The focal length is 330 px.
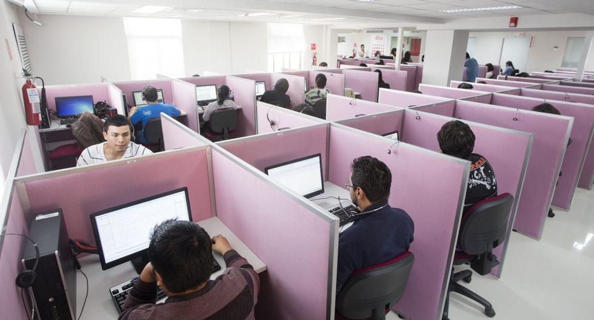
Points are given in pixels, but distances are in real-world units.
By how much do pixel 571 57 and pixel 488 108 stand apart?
10639 millimetres

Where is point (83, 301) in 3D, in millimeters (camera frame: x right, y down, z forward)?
(-888, 588, 1360)

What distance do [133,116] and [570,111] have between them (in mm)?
4753

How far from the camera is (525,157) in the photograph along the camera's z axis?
7.37 feet

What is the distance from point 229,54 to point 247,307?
29.5 feet

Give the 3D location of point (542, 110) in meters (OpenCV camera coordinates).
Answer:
(2.40, -0.48, 3.20)

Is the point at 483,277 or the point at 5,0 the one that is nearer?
the point at 483,277

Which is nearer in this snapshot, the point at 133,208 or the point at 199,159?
the point at 133,208

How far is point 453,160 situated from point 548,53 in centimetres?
1250

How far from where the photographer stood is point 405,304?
6.88ft

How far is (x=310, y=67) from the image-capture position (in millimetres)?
11227

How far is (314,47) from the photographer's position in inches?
439

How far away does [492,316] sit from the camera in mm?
2117

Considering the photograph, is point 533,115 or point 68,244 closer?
point 68,244

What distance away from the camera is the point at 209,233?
1834 mm

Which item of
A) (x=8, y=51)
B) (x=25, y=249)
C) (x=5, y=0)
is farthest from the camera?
(x=5, y=0)

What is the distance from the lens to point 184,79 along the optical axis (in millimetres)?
5195

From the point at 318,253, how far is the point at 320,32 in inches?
436

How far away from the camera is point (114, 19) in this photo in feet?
23.5

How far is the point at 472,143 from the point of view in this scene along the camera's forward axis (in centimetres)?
204

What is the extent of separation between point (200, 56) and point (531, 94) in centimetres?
746

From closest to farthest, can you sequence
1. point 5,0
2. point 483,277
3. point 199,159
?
point 199,159, point 483,277, point 5,0

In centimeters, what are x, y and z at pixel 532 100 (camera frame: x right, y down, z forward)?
(260, -65, 362)
